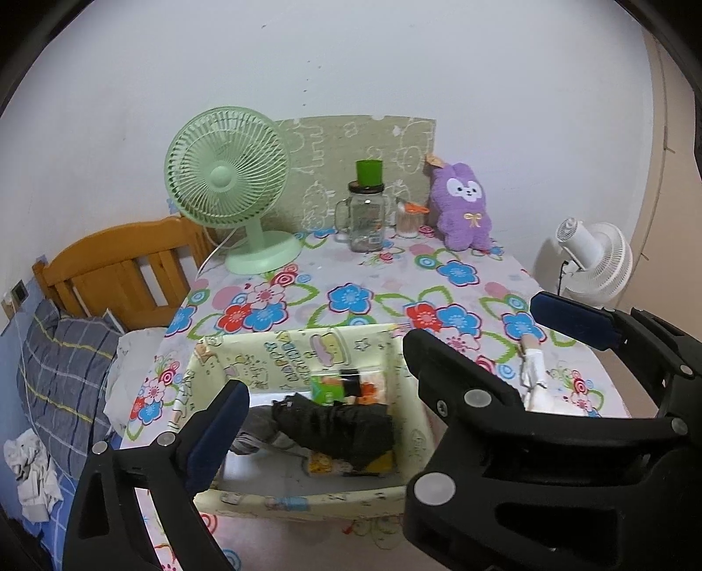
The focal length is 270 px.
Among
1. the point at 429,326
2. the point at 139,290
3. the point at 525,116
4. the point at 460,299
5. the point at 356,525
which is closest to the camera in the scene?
the point at 356,525

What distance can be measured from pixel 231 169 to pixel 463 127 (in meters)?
0.54

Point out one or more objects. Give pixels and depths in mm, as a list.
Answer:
- dark cloth (338, 428): 198 mm

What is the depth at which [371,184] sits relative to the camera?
47.2 centimetres

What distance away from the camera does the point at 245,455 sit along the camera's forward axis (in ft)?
0.73

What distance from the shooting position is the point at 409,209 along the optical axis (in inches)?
21.37

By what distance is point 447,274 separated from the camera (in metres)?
0.48

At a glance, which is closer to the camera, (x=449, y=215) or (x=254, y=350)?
(x=254, y=350)

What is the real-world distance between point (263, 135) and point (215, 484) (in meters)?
0.45

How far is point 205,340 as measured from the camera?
232mm

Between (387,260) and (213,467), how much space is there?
490mm

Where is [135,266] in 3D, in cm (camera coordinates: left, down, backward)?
(65.7, -12.2, -61.1)

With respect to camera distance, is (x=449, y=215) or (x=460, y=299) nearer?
(x=460, y=299)

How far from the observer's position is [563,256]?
2.536 feet

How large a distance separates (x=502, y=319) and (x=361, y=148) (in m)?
0.47

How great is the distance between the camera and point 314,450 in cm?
20.4

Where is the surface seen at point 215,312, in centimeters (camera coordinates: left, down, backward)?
(23.6, 0.9, -41.9)

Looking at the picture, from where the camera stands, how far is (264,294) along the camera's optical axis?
17.83 inches
